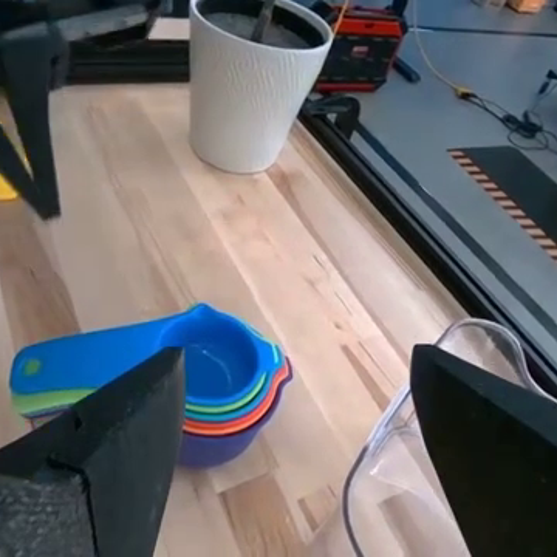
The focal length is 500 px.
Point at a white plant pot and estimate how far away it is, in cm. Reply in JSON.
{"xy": [252, 78], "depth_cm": 42.9}
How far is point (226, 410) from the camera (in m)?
0.26
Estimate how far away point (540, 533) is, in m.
0.07
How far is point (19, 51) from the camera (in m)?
0.21
